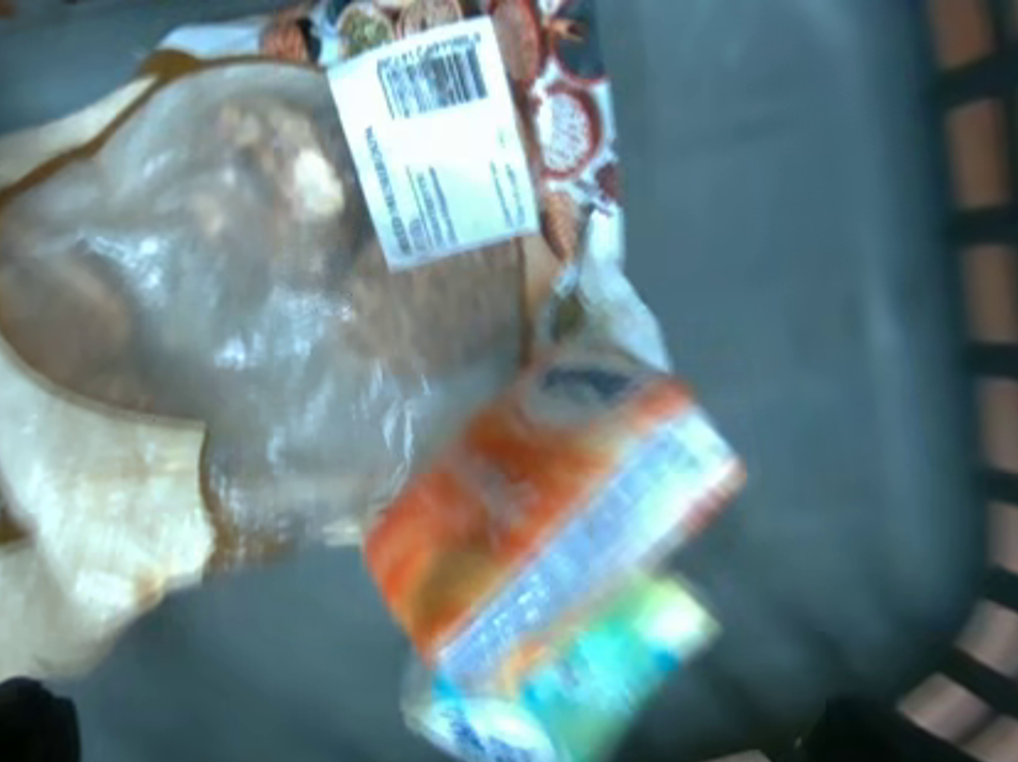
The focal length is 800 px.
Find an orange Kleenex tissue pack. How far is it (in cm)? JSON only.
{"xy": [587, 472], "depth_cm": 14.8}
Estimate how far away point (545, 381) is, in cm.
17.8
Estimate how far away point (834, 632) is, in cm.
23.7
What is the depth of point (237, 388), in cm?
18.8
